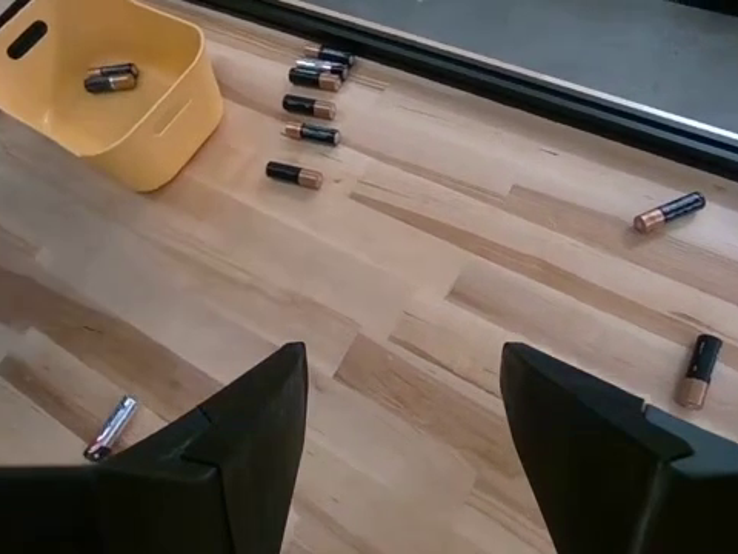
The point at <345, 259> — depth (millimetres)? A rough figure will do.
398
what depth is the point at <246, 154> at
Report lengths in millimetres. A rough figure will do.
454
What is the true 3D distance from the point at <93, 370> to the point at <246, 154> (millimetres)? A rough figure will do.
222
